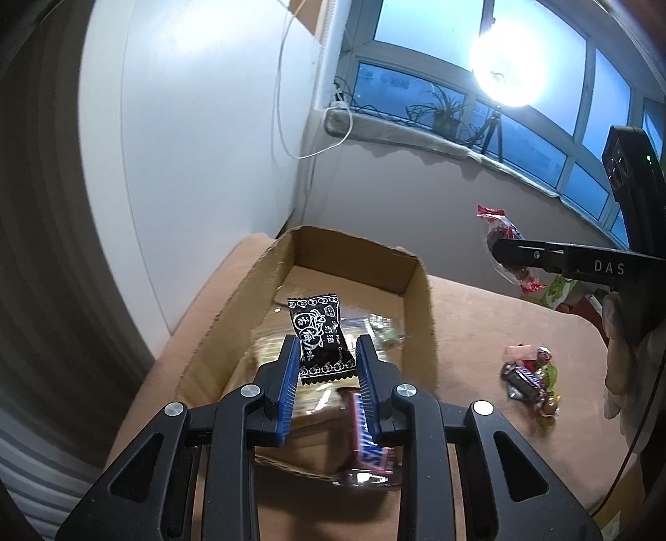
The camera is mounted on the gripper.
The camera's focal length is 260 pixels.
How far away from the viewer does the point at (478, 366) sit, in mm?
262 mm

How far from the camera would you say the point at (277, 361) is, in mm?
98 mm

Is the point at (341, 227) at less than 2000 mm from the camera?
yes

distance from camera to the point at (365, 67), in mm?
1041 mm

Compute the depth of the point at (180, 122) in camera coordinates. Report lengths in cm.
16.8 cm

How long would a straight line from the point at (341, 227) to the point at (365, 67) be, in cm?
102.3 cm

